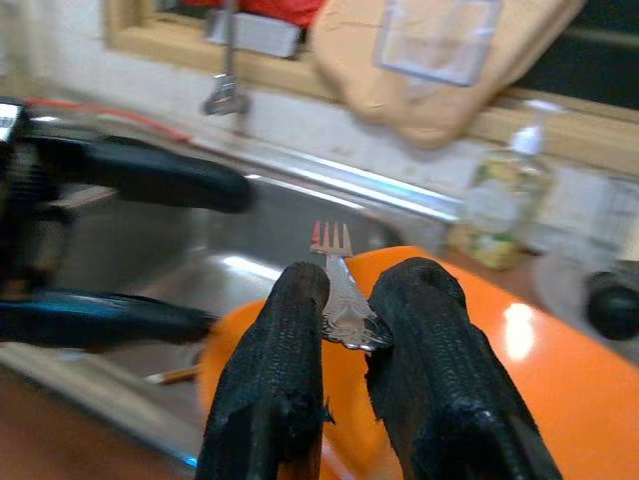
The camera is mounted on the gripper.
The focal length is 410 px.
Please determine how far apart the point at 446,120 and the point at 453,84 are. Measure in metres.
0.055m

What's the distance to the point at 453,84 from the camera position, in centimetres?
48.4cm

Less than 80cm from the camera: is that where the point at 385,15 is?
yes

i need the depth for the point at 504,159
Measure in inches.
16.8in

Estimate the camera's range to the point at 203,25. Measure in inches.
27.3in

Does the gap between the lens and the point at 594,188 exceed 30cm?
yes

